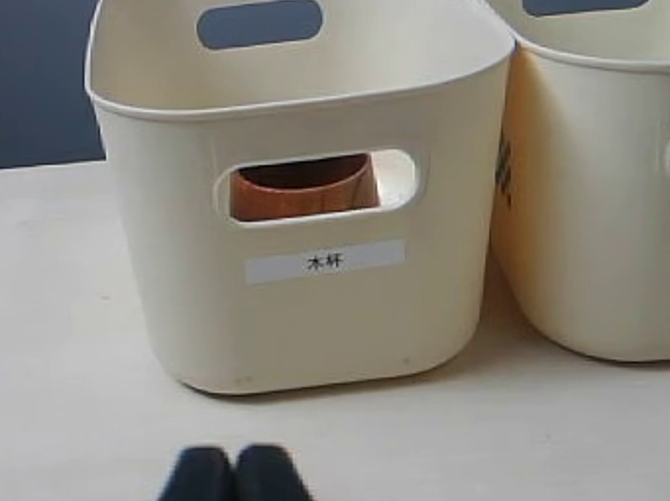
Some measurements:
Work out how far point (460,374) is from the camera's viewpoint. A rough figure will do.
Looks like 48 cm.
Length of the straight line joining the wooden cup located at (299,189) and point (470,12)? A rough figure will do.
Roughly 12 cm in a straight line.
